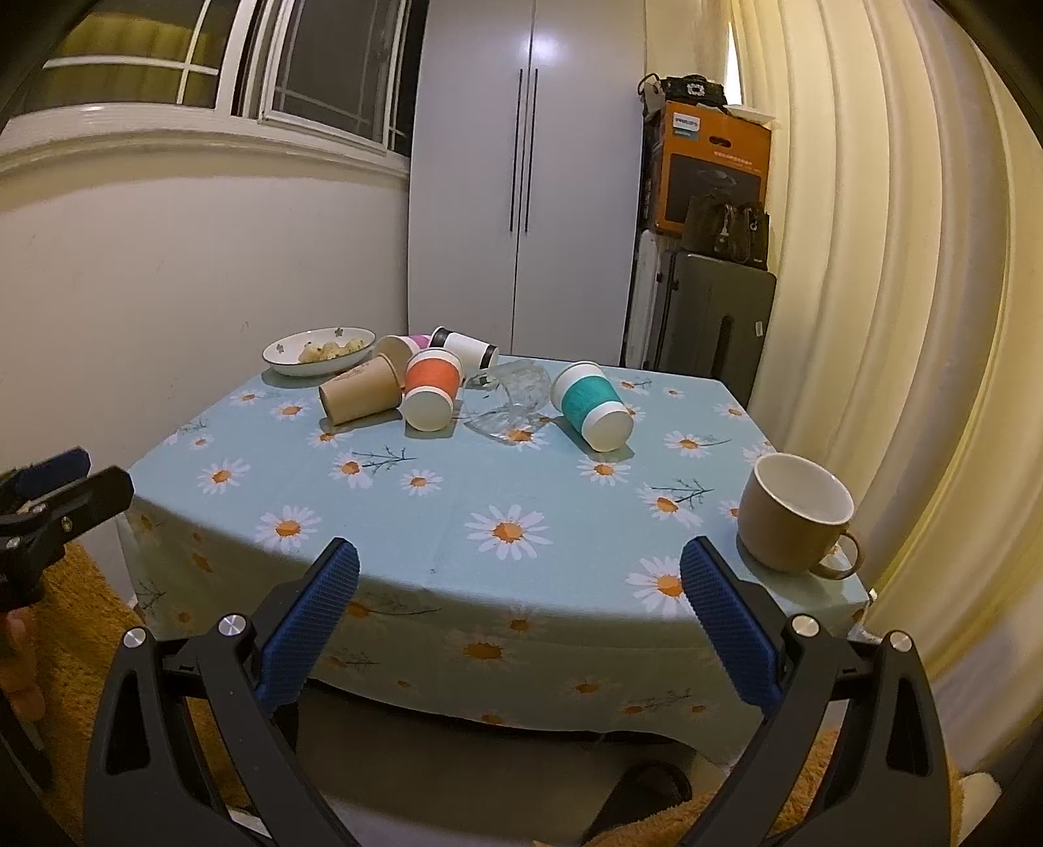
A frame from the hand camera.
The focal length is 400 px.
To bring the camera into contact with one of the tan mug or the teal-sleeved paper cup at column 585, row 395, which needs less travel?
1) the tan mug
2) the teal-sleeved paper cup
1
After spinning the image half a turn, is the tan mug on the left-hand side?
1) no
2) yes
2
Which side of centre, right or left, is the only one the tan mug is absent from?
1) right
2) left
2
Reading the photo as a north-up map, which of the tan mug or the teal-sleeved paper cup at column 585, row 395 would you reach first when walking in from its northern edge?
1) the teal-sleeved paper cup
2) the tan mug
1
